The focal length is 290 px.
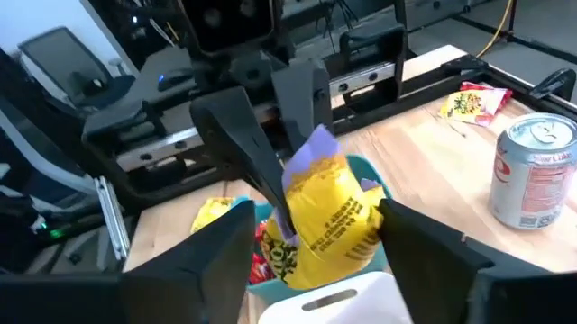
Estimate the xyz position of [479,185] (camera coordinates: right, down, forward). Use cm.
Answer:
(24.9, 3.2, 39.2)

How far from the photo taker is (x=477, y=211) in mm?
367

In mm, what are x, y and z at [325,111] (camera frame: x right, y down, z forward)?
(18, -29, 167)

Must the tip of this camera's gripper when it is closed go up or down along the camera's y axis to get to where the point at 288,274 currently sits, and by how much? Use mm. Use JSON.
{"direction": "down", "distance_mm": 26}

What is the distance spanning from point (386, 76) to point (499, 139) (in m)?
0.192

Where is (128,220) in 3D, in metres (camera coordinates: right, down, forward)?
(-0.338, 0.119, 0.591)

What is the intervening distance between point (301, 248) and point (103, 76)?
3.534 meters

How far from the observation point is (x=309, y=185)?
103 millimetres

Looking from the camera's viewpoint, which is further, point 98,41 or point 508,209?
point 98,41

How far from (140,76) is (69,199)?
837 millimetres

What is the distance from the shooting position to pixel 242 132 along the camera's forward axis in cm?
14.1

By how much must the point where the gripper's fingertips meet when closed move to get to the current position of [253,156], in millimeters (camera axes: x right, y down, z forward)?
(-29, -21, 25)

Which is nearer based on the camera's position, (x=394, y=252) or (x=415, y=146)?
(x=394, y=252)

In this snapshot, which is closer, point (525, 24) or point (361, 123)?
point (361, 123)

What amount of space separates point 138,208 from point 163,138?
1.642 ft

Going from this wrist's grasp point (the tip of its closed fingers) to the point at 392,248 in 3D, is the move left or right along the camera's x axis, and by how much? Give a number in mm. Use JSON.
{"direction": "right", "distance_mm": 21}

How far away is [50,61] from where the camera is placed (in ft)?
8.989

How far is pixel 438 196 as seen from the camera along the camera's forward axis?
0.402 m

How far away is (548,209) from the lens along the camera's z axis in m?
0.299

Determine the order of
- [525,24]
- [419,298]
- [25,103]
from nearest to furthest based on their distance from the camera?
1. [419,298]
2. [25,103]
3. [525,24]

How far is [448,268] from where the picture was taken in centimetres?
6.6

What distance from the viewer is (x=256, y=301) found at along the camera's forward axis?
0.375m

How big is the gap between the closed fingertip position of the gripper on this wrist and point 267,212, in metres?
0.321

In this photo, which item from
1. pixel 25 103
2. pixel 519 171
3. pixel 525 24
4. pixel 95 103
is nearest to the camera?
pixel 519 171

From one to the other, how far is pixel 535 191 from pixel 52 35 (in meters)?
3.717

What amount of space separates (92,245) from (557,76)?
2435 millimetres

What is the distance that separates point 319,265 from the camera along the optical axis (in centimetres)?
10.6
